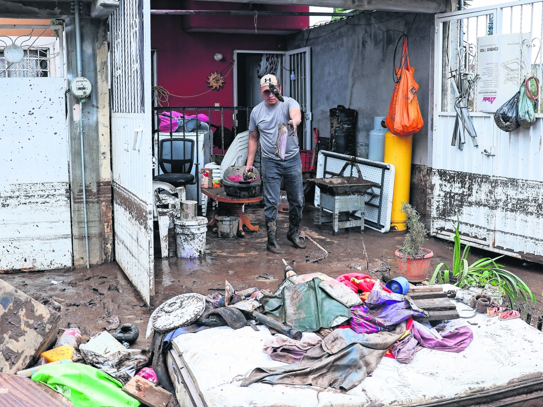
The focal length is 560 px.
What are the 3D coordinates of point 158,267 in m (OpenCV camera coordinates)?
(-1.36, 0.77, 6.72)

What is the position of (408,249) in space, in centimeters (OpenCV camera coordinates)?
(141, 47, 579)

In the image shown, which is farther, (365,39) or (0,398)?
(365,39)

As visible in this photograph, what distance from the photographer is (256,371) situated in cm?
327

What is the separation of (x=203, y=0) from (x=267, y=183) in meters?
2.69

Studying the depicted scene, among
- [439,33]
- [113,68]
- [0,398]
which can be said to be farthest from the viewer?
[439,33]

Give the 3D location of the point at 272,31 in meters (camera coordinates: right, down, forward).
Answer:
(0.02, -3.81, 12.43)

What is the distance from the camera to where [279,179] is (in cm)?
728

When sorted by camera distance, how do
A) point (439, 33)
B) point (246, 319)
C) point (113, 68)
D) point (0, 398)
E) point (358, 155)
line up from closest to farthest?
1. point (0, 398)
2. point (246, 319)
3. point (113, 68)
4. point (439, 33)
5. point (358, 155)

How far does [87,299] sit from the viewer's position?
18.5 feet

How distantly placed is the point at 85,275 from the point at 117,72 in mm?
2348

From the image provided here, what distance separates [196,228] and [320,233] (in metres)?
2.18

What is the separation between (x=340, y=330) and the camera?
3.60 meters

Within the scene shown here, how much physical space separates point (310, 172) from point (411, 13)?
3611mm

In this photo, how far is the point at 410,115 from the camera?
790cm

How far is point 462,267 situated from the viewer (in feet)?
18.3

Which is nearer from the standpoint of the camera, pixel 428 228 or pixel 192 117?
pixel 428 228

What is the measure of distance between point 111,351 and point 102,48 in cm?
386

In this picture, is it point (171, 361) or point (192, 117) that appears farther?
point (192, 117)

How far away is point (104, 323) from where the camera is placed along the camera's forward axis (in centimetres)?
498

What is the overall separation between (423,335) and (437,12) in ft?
17.3

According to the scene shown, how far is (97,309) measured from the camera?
5.35m

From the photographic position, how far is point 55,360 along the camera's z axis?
3.85 meters
